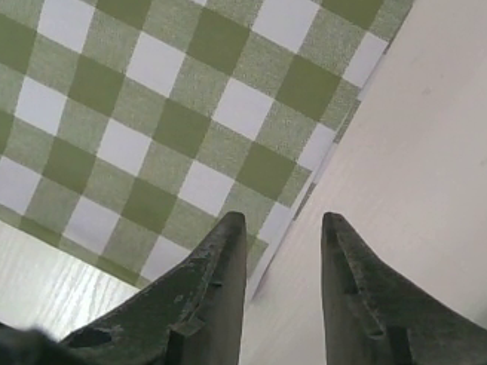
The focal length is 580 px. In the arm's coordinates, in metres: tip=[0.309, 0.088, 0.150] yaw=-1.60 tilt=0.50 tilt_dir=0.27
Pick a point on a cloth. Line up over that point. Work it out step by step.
Cloth: pixel (107, 20)
Going straight down, the gripper lands at: (327, 75)
Gap right in the image ≈ -0.106 m
Gap up in the image ≈ 0.023 m
Image right, in the arm's axes = (cos(yaw), sin(yaw)) = (cos(-1.60), sin(-1.60)) = (-0.029, -1.000)
Image up, in the arm's axes = (-sin(yaw), cos(yaw)) = (1.000, -0.029)
Move = gap right × image right + gap up × image up = -0.106 × (-0.029, -1.000) + 0.023 × (1.000, -0.029) = (0.026, 0.105) m
Target = tip + move = (0.309, 0.088) + (0.026, 0.105) = (0.335, 0.193) m
Distance to move = √(0.026² + 0.105²) = 0.108 m
Lined up already (within 0.02 m)? 0.108 ≥ 0.02, so no
